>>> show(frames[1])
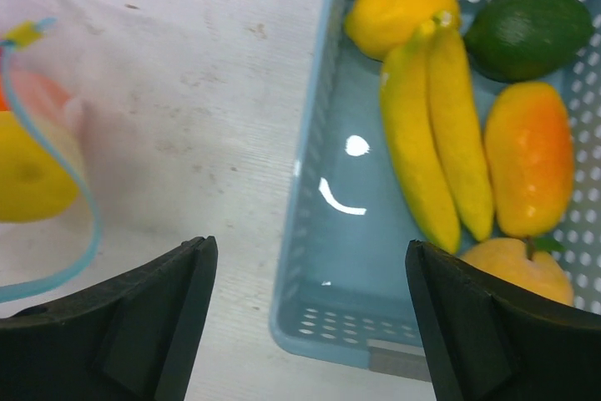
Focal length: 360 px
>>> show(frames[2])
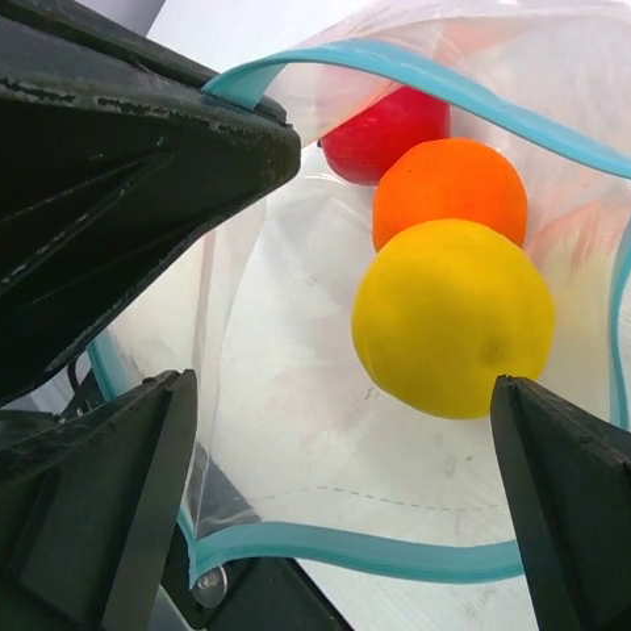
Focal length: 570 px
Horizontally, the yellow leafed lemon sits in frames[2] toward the right.
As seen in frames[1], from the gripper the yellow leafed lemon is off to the left.
